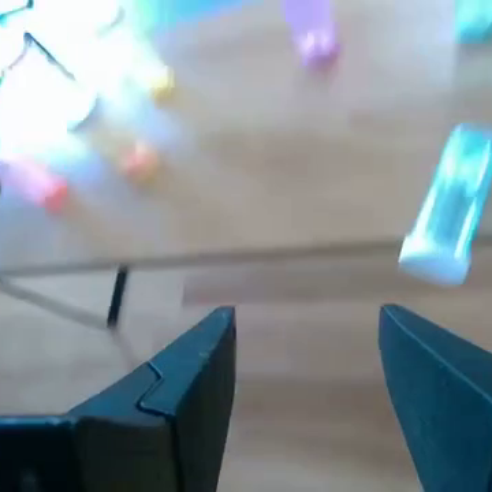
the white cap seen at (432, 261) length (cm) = 2.7
